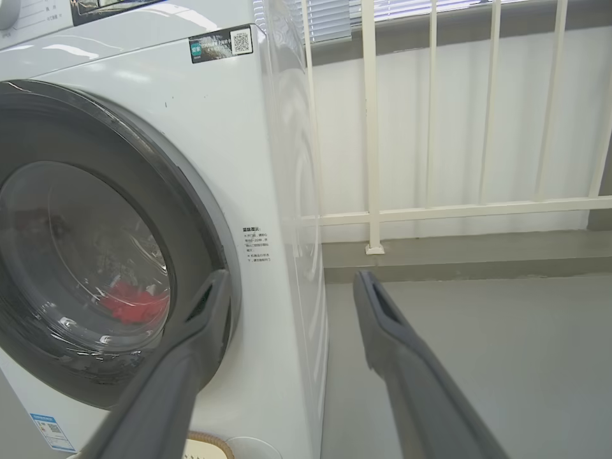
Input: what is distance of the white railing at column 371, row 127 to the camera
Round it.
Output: Around 123 cm
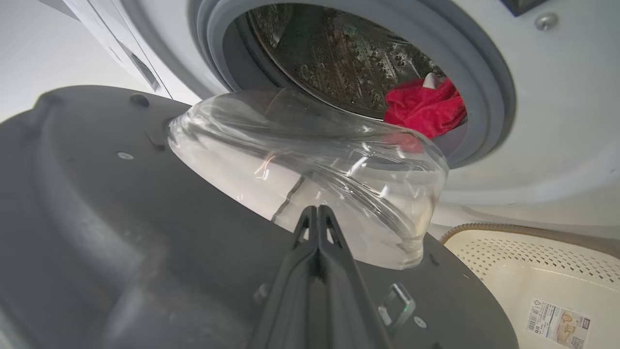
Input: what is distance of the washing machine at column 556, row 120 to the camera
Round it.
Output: Around 16 cm
